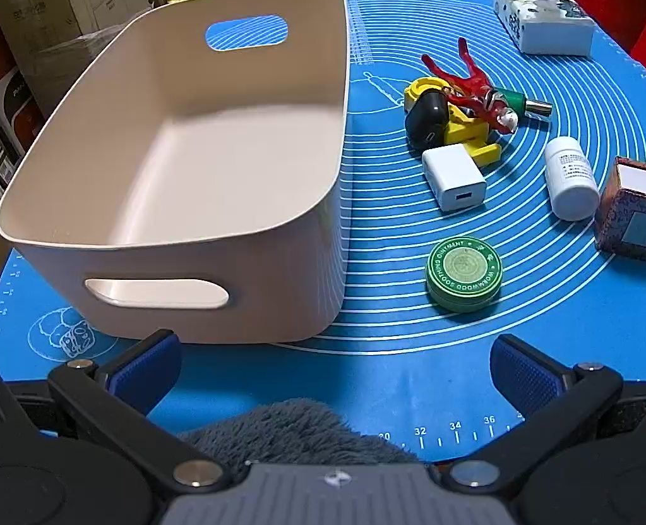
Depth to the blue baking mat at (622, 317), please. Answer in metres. Roughly 0.265 metres from the viewpoint.
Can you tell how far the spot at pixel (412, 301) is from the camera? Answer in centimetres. Maybe 29.8 centimetres.
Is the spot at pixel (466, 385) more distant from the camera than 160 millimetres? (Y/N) Y
